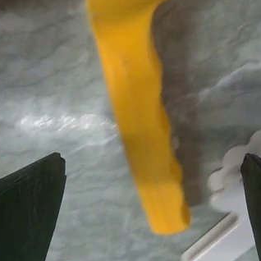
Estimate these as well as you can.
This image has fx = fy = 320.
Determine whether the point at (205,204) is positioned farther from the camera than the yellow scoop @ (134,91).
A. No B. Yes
B. Yes
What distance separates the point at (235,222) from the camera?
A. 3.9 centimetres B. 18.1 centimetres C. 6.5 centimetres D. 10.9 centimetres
B. 18.1 centimetres
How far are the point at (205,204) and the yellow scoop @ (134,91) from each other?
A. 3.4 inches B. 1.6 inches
A. 3.4 inches
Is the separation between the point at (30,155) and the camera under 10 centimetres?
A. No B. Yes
A. No
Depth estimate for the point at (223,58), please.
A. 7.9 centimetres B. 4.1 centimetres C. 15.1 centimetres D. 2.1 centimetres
C. 15.1 centimetres
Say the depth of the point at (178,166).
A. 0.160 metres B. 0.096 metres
A. 0.160 metres
